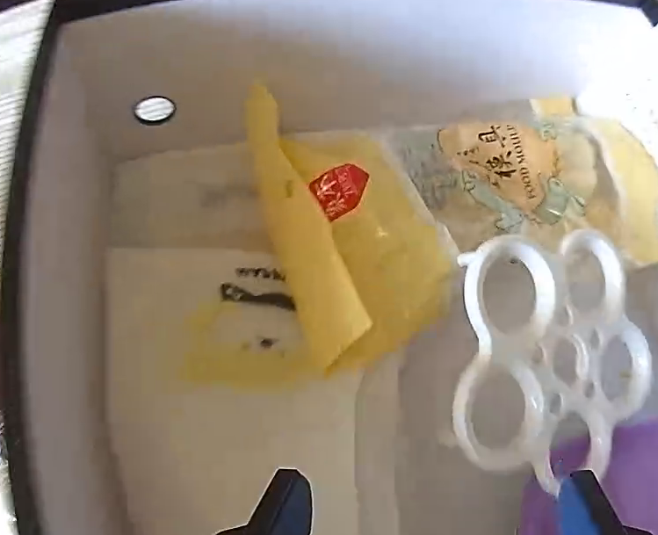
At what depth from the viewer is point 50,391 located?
0.450ft

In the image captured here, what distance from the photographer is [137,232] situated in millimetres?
216

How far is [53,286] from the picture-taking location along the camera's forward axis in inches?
6.07

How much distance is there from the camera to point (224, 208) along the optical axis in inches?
8.80

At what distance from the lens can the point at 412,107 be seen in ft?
0.80

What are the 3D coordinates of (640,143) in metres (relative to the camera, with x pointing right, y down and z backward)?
(0.146, -0.065, -0.226)

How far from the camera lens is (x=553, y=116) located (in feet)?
0.81

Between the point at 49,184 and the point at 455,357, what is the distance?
162mm

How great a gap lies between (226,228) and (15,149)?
3.80 inches

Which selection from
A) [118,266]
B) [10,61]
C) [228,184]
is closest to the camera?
[118,266]

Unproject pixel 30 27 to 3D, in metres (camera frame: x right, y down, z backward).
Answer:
(-0.214, -0.171, -0.311)

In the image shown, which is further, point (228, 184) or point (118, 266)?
point (228, 184)

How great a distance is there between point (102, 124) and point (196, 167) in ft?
0.16

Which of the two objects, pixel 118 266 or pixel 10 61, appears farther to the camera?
pixel 10 61

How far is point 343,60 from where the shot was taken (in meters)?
0.22

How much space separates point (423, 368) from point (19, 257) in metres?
0.15

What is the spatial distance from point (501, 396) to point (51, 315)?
0.16m

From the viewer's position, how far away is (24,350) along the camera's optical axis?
12.5 centimetres

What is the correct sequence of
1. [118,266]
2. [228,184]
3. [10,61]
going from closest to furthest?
[118,266] < [228,184] < [10,61]

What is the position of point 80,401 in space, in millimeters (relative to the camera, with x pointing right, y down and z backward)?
(-82, 39, -159)

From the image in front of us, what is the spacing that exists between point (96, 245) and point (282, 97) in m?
0.10

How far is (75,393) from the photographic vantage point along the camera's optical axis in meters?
0.16
